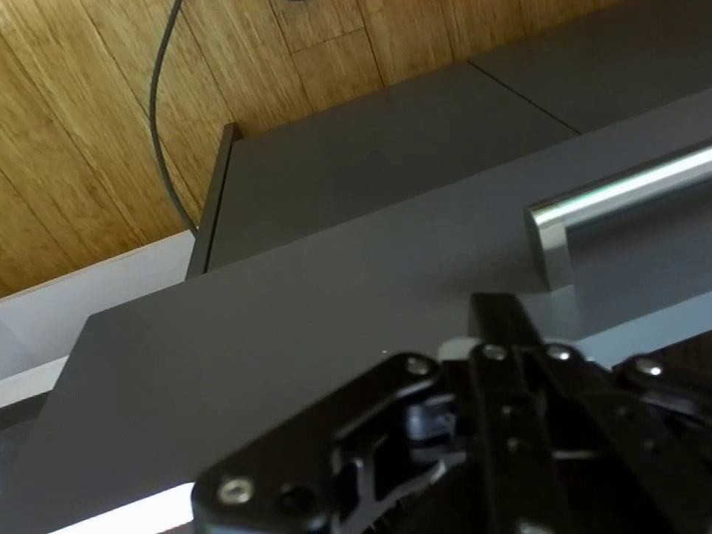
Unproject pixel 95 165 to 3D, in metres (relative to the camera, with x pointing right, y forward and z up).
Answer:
(-0.453, 0.984, 0.178)

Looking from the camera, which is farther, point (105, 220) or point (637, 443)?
point (105, 220)

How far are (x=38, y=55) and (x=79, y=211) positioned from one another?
0.27 m

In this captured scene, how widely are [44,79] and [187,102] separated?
0.22 metres

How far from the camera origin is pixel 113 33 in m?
0.88

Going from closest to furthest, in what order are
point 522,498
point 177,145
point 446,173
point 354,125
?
point 522,498
point 446,173
point 354,125
point 177,145

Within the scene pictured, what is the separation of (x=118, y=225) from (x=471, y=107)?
27.18 inches

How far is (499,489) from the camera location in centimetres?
7.4

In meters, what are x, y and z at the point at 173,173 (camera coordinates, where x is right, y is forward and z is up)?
(-0.322, 0.992, 0.167)

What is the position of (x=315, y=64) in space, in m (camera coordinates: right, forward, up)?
(-0.066, 0.916, 0.339)

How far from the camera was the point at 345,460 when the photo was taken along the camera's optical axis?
0.318ft

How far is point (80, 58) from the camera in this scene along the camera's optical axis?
89.4 cm

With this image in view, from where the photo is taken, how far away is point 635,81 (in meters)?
0.62

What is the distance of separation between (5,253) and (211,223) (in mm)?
615

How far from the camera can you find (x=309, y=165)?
0.74 metres

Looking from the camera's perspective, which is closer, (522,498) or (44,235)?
(522,498)

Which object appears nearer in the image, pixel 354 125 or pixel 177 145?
pixel 354 125

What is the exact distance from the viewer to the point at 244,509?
3.23 inches

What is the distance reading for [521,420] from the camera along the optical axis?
93 mm

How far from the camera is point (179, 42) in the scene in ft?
2.90

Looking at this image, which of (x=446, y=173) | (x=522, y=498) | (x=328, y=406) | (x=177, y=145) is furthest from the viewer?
(x=177, y=145)

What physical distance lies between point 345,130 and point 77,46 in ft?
1.47

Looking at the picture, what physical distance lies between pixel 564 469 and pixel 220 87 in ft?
3.06
